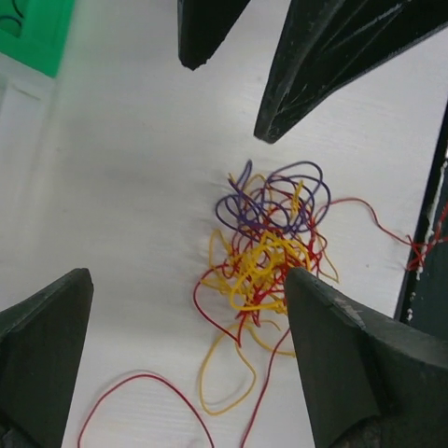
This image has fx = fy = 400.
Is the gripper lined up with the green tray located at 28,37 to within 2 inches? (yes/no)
no
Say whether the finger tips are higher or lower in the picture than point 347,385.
higher
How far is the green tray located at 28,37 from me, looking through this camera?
roughly 9.2 inches
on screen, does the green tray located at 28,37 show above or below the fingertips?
above
